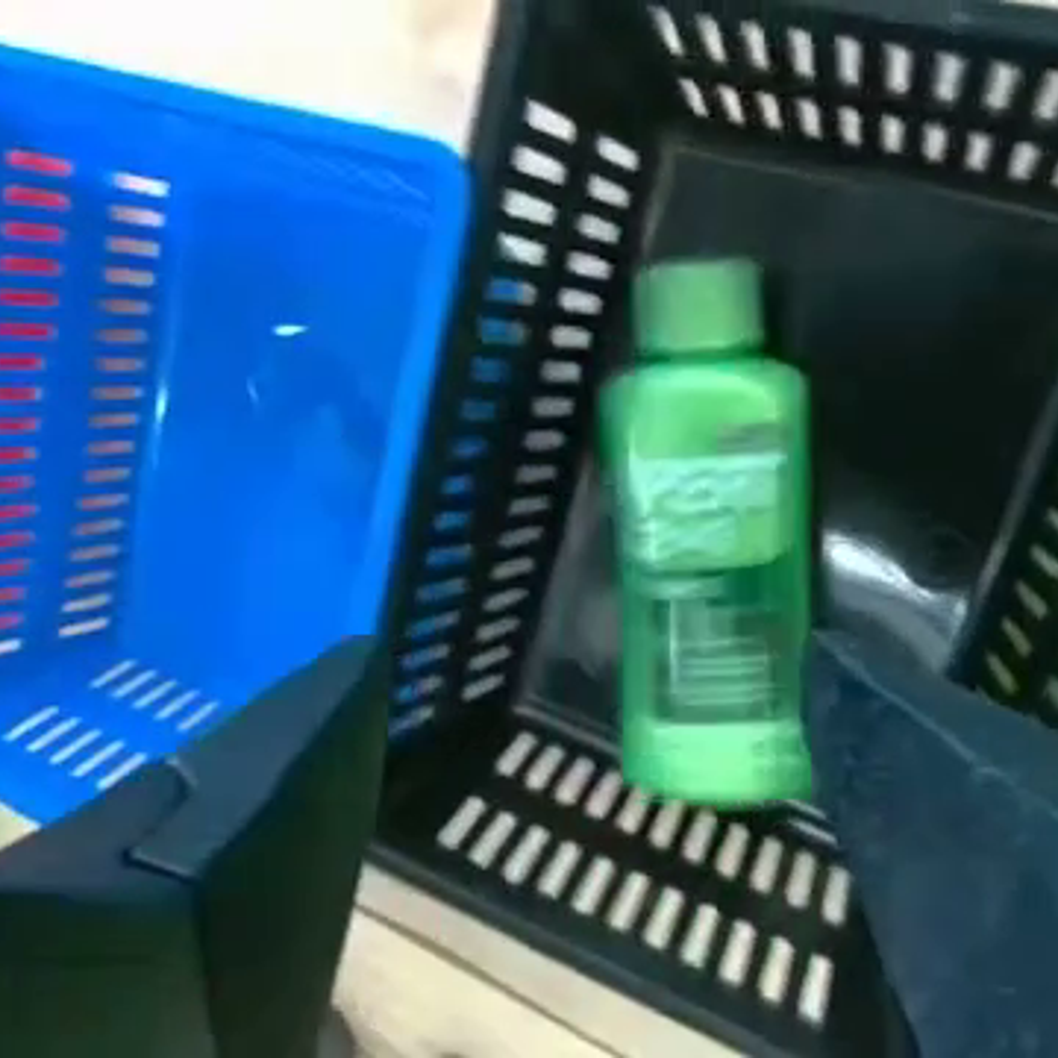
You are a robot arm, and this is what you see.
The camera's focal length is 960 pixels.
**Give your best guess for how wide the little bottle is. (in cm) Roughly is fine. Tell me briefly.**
From the image, the width of the little bottle is estimated at 3cm.

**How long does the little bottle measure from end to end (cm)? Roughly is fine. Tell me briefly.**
At its longest, the little bottle measures roughly 10cm.

